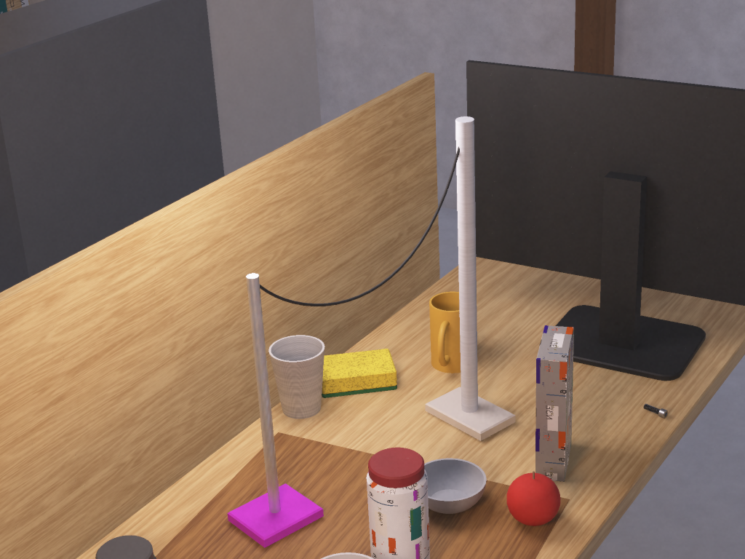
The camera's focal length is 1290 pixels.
Prompt: Tell me how far it is between the cup at (x=298, y=374) and the mug at (x=445, y=332). Use feet. Leave out the unit.
Response: 0.8

Prompt: How far from the camera would you say the point at (x=484, y=467) is (feet)? Leave out the unit.
Response: 5.5

Prompt: Depth estimate for the monitor at (x=613, y=198), please. Use feet. Leave out the unit.
Response: 6.1

Prompt: how far away is the point at (x=536, y=259) from the camera in this shot
Use feet. Leave out the unit.
Response: 6.5

Prompt: Please compute the straight-line distance between the monitor at (x=613, y=198) and the bolt at (x=658, y=411). Use feet. Leave out the unit.
Response: 1.0

Prompt: What is the depth value of the mug at (x=445, y=332) (feet)? Leave out the unit.
Response: 6.1

